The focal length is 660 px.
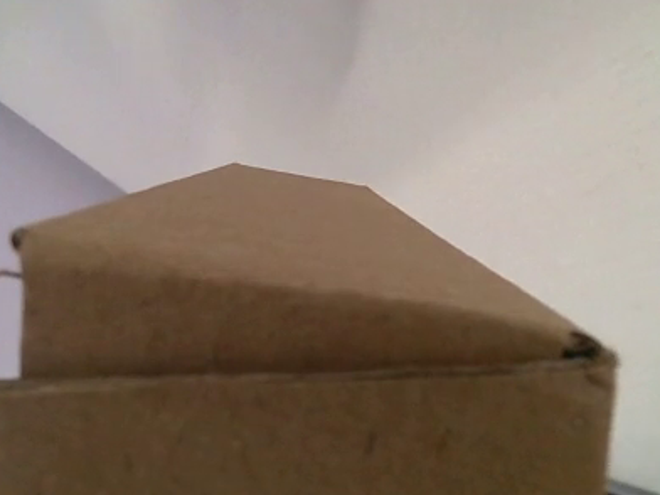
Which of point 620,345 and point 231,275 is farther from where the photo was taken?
point 620,345

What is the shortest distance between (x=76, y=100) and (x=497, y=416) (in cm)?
47.3

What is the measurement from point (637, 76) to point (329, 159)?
0.506 feet

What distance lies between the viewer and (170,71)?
0.305 metres

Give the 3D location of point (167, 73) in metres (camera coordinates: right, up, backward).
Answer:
(-0.076, 0.080, -0.309)

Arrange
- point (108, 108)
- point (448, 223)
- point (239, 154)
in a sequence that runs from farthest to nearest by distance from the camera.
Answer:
1. point (108, 108)
2. point (239, 154)
3. point (448, 223)

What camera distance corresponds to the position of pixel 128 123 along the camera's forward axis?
17.17 inches

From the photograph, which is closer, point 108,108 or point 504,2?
point 504,2

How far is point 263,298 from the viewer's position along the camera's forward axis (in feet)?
0.156

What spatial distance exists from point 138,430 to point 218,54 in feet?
0.758

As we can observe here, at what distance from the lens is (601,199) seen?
187 mm

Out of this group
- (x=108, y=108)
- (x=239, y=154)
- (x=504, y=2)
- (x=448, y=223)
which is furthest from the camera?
(x=108, y=108)

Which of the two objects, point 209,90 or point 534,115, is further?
point 209,90

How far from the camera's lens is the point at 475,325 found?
4.9 cm

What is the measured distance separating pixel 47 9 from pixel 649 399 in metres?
0.343

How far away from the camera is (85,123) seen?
20.66 inches

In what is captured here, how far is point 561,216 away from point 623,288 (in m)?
0.039

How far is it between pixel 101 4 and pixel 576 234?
0.702ft

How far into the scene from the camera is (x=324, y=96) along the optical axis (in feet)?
0.772

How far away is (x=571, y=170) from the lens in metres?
0.185

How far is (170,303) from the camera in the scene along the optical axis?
47mm

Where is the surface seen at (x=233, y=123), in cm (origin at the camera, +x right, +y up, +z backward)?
(-4.6, 5.8, -31.6)

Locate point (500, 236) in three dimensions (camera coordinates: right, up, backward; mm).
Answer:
(63, 4, -247)
